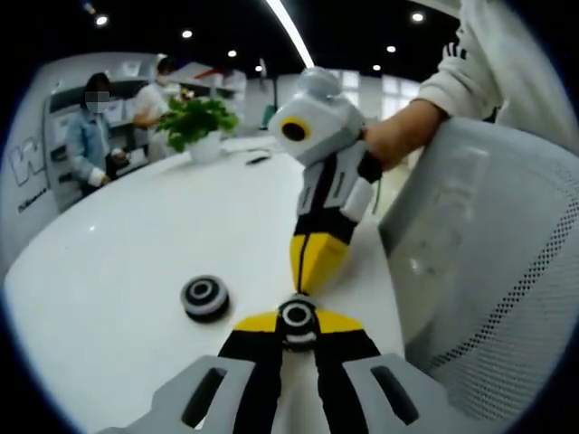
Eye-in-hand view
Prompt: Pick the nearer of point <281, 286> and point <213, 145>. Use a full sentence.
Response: Between point <213, 145> and point <281, 286>, the nearer to the camera turns out to be point <281, 286>.

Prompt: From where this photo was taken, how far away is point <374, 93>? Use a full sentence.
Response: Point <374, 93> sits 395.6 centimeters from the camera.

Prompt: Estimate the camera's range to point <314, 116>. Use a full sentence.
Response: Point <314, 116> lies at roughly 14.1 centimeters from the camera.

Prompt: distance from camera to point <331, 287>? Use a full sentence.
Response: From the lens, point <331, 287> is about 16.8 centimeters away.

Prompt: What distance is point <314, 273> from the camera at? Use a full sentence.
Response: From the look of it, point <314, 273> is 13.6 centimeters from the camera.

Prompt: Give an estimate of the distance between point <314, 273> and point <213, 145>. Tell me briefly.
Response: Straight-line distance, point <314, 273> to point <213, 145>: 75.7 centimeters.

